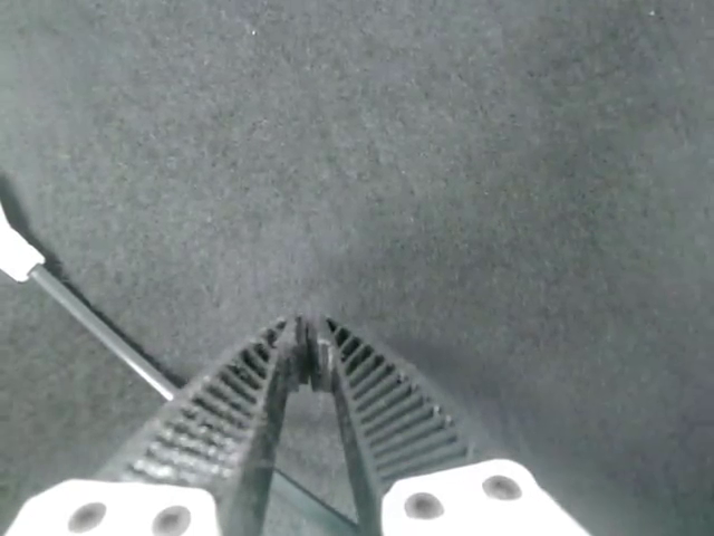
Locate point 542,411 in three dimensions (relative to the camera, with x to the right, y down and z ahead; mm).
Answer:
(56, 44, 149)

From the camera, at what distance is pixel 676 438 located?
146mm

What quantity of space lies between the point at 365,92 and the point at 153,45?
0.070 m

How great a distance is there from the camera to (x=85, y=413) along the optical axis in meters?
0.153

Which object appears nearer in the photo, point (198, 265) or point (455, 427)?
point (455, 427)

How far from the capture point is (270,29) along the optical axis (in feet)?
0.537

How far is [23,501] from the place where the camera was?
151 mm

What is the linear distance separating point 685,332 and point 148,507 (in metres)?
0.150

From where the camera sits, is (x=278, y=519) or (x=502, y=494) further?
(x=278, y=519)

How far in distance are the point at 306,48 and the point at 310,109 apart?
0.067 ft

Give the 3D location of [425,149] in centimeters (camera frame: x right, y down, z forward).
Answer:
(2.3, -3.5, 15.8)

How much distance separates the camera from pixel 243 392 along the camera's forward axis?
96mm

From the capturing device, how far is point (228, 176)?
0.523ft

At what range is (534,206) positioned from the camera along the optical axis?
15.5 cm

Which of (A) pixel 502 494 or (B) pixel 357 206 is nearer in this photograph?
(A) pixel 502 494

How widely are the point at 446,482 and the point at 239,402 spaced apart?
0.129ft

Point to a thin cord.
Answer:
(102, 331)

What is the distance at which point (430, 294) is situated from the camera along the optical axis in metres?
0.153
